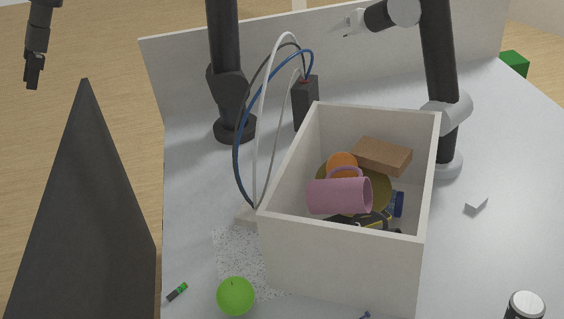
Question: Guess how far the mug at <340, 193> is from the lens. (Unit: inches) Number only.
Answer: 34.5

Question: How far from the camera would you say the point at <454, 284> is? (Unit: inches) Number only.
Answer: 37.7

Question: How far back from the lens is the box at <382, 156>? (Unit: inches) Number only.
Answer: 41.8

Question: Find the difference in distance from the camera, the point at <46, 177> versus the point at <306, 290>. (Unit: inches) Number only.
Answer: 58.0

Question: I'd like to know the distance between the battery at <176, 292> and the box at <382, 156>. (Unit: inches) Number only.
Answer: 21.2

Question: Camera-to-battery at <176, 292> range? (Unit: inches) Number only.
Answer: 39.3

Question: i need the depth for the point at <369, 143>
(Unit: inches) Number only.
Answer: 43.4

